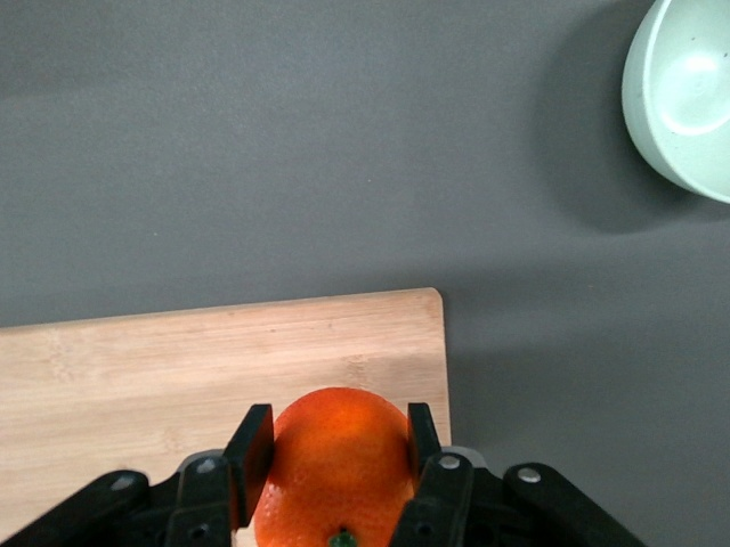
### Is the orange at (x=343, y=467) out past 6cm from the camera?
Yes

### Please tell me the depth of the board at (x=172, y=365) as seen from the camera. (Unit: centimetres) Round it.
About 27cm

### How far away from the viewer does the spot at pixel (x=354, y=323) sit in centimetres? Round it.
About 27cm

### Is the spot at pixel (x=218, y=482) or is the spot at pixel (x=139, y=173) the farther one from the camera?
The spot at pixel (x=139, y=173)

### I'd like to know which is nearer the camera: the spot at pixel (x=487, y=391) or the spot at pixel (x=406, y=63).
The spot at pixel (x=406, y=63)

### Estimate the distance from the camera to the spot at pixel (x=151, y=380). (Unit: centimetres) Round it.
About 28cm

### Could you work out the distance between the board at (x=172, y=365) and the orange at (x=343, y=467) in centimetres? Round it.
About 17cm

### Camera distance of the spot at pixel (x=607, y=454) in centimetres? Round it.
About 31cm

